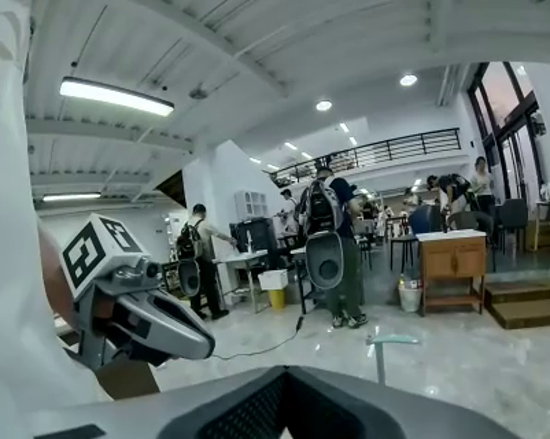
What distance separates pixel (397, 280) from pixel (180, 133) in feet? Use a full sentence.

The direct distance between pixel (397, 280) and pixel (180, 133) works out to 13.2 ft.

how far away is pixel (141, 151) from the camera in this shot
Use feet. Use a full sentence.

The camera is separated from pixel (141, 151) by 12.2 ft.

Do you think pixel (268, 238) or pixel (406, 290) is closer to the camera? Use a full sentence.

Checking pixel (268, 238) against pixel (406, 290), the one with less depth is pixel (406, 290).

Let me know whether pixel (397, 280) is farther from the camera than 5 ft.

Yes.

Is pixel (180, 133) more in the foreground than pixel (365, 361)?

No.

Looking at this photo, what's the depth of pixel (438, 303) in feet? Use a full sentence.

From the look of it, pixel (438, 303) is 5.2 ft from the camera.

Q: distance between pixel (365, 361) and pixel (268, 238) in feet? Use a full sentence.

The actual distance between pixel (365, 361) and pixel (268, 238) is close to 8.3 ft.

